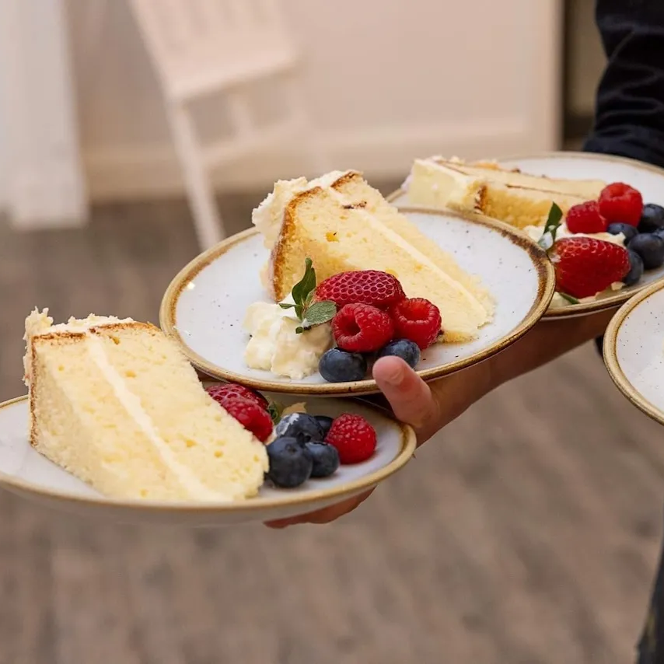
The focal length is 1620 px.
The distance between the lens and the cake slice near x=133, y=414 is 0.74 metres.
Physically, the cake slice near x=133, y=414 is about 0.13 metres in length.
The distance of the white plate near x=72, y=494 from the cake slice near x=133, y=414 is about 0.07 metres.
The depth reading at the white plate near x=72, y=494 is 0.68 metres.
